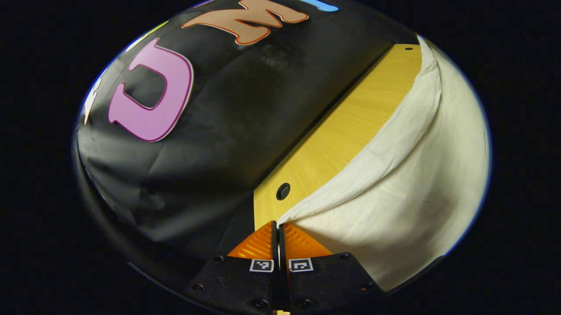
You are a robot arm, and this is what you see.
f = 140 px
<question>How far back from the lens is the point at [351, 105]? A rough figure will do.</question>
<answer>326 millimeters</answer>
<question>How far back from the lens is the point at [316, 125]? A rough figure will do.</question>
<answer>391 millimeters</answer>
<question>How far back from the lens is the point at [371, 75]? A rough figure will do.</question>
<answer>308 millimeters</answer>
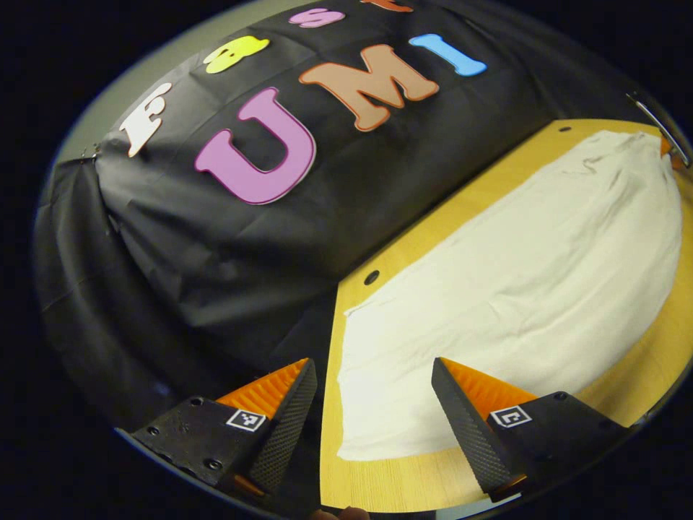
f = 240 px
<question>How far back from the lens is the point at [380, 199]? A rough figure will do.</question>
<answer>605 millimeters</answer>
<question>How far back from the lens is the point at [540, 302]? A rough figure will do.</question>
<answer>179 millimeters</answer>
<question>How far back from the lens is the black cloth wall at [214, 238]? A rough figure will do.</question>
<answer>584 millimeters</answer>
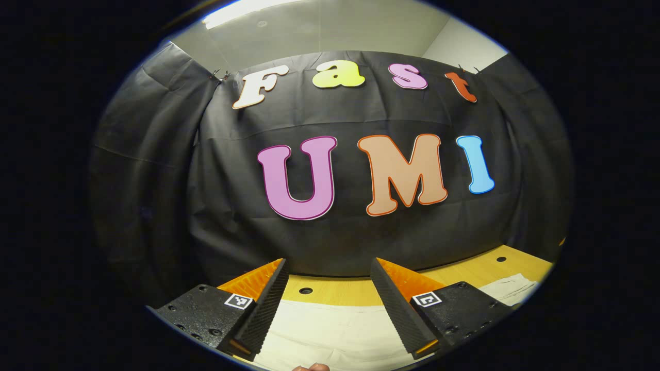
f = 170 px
<question>How far back from the lens is the point at [282, 254]? A rough figure will do.</question>
<answer>602 millimeters</answer>
<question>How far back from the lens is the point at [323, 214]? A rough figure will do.</question>
<answer>560 millimeters</answer>
<question>How far back from the lens is the point at [302, 234]? A rough figure will do.</question>
<answer>577 millimeters</answer>
